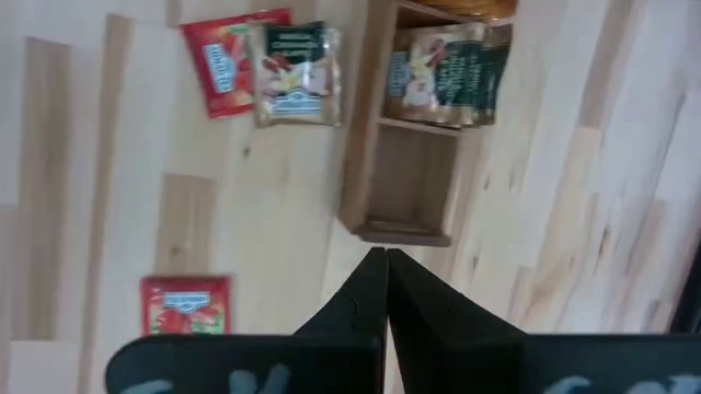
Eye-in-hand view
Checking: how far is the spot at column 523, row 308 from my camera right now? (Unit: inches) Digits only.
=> 14.5
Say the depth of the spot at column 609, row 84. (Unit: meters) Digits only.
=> 0.341
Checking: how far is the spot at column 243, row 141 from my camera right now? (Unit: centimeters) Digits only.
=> 26.9
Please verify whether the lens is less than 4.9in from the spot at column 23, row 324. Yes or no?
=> no
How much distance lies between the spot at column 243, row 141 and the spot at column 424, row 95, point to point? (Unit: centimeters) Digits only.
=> 13.8
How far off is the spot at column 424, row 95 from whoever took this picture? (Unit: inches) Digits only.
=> 10.1
